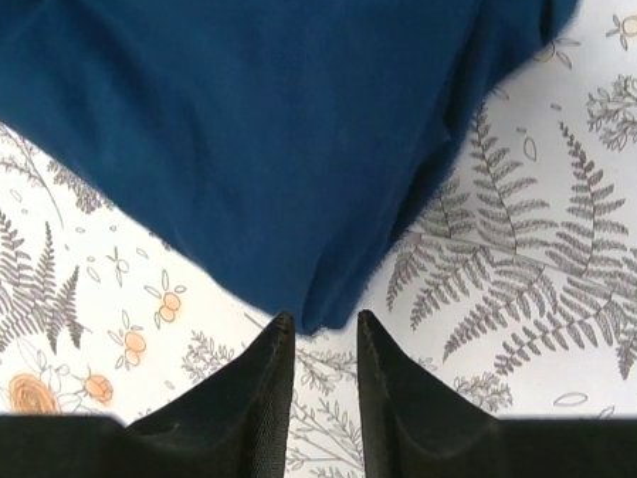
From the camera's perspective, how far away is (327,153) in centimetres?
20.5

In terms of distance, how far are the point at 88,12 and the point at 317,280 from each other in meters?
0.144

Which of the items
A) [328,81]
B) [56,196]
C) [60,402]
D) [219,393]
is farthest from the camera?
[60,402]

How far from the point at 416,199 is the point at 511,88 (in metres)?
0.051

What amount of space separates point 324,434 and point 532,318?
11.2 cm

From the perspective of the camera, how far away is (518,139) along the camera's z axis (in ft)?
0.646

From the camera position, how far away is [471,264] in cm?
21.5

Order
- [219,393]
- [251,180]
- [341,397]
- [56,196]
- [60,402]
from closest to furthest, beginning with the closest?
[219,393]
[251,180]
[341,397]
[56,196]
[60,402]

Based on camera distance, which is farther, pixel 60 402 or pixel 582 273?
pixel 60 402

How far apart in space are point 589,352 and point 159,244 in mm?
192

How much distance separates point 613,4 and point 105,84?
7.42 inches

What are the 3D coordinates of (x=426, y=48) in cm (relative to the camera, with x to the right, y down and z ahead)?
(3.6, -6.3, 18.5)

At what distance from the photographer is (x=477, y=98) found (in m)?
0.192

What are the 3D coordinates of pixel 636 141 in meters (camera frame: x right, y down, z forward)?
(0.106, -0.033, 0.183)

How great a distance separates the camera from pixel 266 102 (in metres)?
0.209

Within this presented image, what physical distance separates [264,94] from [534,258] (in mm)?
117

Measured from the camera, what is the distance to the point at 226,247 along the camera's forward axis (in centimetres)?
23.0

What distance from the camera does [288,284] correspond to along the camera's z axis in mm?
224

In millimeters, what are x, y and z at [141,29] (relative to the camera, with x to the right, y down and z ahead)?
(-70, -83, 223)

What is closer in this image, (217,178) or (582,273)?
(582,273)

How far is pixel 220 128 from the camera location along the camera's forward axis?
0.720ft

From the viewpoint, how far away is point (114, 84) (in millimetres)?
228

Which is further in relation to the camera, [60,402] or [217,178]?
[60,402]
